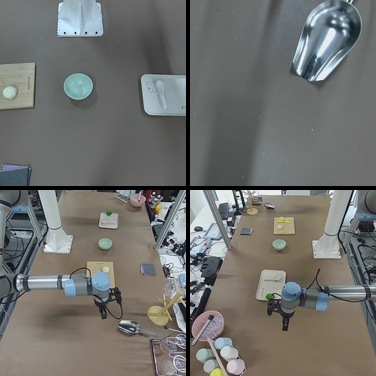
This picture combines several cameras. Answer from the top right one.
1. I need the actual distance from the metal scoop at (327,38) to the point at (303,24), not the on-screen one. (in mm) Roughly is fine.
63 millimetres
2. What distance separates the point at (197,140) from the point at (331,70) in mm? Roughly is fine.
288 millimetres
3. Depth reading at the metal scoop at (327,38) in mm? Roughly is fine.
335 millimetres
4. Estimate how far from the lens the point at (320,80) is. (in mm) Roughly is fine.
358 millimetres
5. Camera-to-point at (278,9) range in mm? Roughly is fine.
361 millimetres
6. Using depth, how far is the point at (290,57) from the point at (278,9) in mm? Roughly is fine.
100 millimetres
